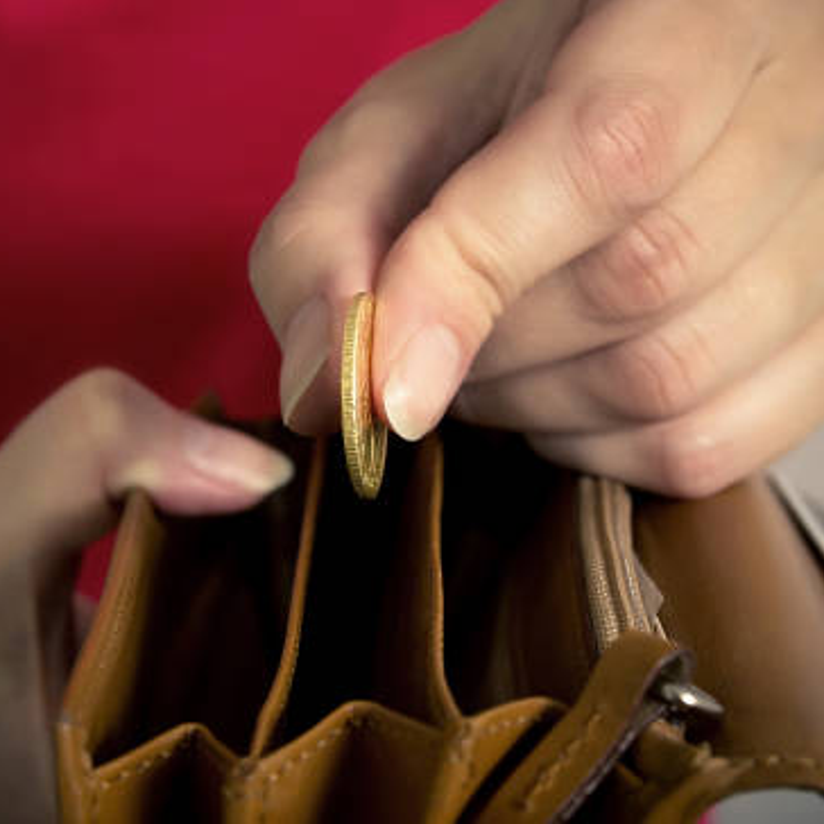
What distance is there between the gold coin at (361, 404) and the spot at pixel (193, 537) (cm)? 6.2
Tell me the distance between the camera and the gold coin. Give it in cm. 17.7
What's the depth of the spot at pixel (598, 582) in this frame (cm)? 19.9
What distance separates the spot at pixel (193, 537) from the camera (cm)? 22.8
